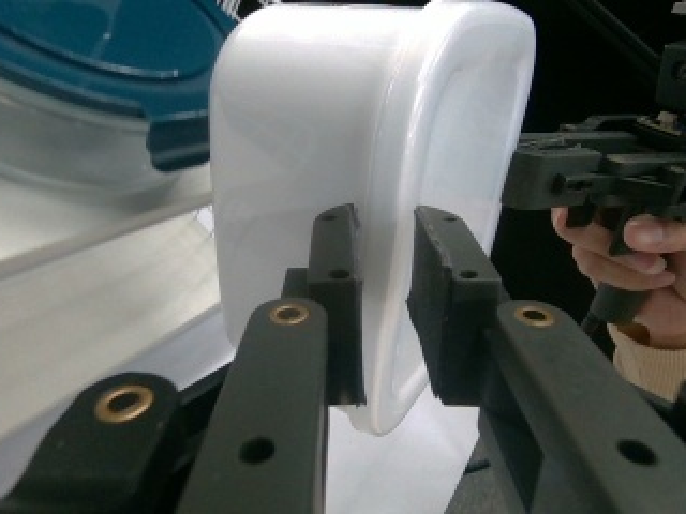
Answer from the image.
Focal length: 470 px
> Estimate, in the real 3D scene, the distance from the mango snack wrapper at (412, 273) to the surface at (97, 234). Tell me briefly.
This image doesn't seem to have a mango snack wrapper in it.
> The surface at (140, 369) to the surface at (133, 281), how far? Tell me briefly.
It's about 8 cm.
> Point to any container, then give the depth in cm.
(329, 118), 13 cm
